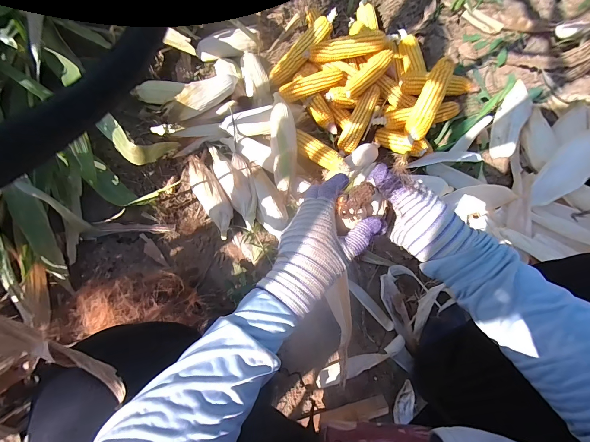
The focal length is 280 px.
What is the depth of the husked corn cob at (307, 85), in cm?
73.2
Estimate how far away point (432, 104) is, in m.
0.64
